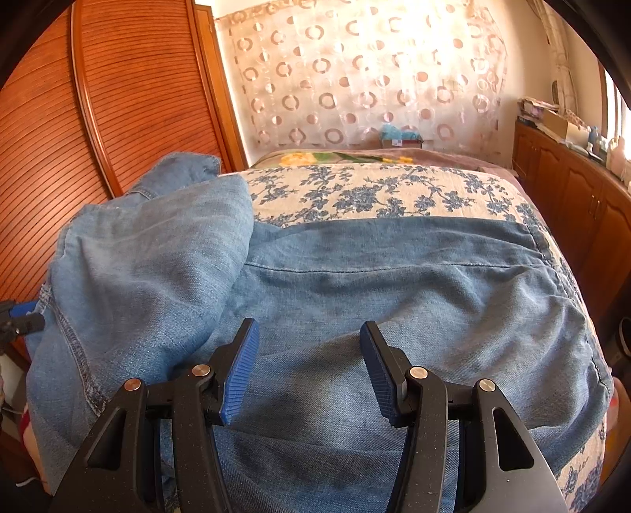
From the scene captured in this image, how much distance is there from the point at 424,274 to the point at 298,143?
6.915 feet

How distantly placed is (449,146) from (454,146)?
4.4 centimetres

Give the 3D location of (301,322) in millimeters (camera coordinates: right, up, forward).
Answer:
(-5, -38, 149)

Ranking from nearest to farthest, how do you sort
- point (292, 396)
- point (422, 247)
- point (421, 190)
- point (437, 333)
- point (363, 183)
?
point (292, 396) < point (437, 333) < point (422, 247) < point (421, 190) < point (363, 183)

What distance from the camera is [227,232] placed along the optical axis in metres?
0.165

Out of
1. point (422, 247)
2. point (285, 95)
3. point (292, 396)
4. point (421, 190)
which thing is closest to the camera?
point (292, 396)

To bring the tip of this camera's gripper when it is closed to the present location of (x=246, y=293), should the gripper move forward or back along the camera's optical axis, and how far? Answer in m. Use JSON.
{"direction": "forward", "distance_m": 0.041}

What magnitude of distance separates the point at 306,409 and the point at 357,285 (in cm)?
9.2

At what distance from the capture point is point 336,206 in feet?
0.876

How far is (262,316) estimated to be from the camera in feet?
0.512

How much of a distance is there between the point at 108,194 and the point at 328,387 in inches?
38.60

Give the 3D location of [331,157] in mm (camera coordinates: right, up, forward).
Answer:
(123, 553, 1202)

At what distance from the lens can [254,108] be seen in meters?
1.842

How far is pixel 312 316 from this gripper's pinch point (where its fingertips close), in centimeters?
2.4

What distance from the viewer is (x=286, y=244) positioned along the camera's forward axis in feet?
0.690

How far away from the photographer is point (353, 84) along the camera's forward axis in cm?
149.3

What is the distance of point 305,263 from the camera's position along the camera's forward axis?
7.39 inches

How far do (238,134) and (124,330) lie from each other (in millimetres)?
2342

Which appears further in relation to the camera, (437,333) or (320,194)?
(320,194)

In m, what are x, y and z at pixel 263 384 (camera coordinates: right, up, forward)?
(-0.023, -0.063, 0.112)

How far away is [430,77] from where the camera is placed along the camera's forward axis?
124.7cm

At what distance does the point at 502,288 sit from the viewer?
0.131m

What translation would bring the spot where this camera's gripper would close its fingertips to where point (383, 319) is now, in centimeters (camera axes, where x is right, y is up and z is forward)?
(4.6, 0.1, 1.4)

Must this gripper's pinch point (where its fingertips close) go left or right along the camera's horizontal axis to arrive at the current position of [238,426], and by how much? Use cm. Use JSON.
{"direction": "left", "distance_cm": 3.6}

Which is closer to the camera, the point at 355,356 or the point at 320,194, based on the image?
the point at 355,356
